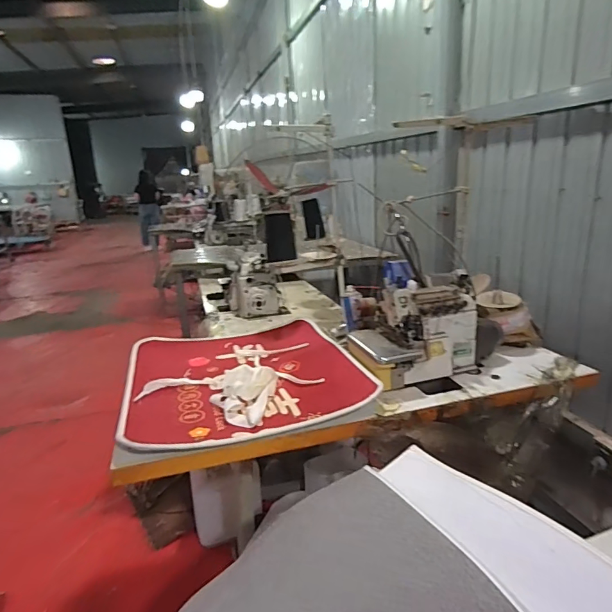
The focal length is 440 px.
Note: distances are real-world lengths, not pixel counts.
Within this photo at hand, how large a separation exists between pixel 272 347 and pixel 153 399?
40.8 cm

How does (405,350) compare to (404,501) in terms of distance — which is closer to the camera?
(404,501)

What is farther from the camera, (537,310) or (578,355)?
(537,310)

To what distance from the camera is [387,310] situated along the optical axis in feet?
3.71

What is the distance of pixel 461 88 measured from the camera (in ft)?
5.63

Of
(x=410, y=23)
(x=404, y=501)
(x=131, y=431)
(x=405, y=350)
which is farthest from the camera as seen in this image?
(x=410, y=23)

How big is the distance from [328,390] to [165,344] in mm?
579

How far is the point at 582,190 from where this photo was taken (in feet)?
4.20

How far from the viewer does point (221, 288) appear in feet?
6.46

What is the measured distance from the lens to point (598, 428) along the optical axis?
1357 mm

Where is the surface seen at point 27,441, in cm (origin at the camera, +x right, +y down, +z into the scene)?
(-146.4, 71.1, 230.2)

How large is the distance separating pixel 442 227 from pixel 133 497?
1746mm

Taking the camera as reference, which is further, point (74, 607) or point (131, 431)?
point (74, 607)

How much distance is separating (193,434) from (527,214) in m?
1.30

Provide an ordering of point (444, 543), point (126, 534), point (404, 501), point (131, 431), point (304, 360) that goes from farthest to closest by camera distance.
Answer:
point (126, 534) > point (304, 360) > point (131, 431) > point (404, 501) > point (444, 543)

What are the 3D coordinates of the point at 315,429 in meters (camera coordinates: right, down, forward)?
(0.021, 0.264, 0.936)

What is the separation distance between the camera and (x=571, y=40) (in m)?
1.25

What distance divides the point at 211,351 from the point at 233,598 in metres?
0.77

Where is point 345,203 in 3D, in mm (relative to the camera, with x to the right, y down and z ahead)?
(154, -402, 1706)

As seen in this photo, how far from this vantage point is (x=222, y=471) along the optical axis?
4.925ft

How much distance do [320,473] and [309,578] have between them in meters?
1.12

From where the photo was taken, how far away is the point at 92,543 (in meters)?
1.61

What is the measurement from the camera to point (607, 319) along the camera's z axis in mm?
1259
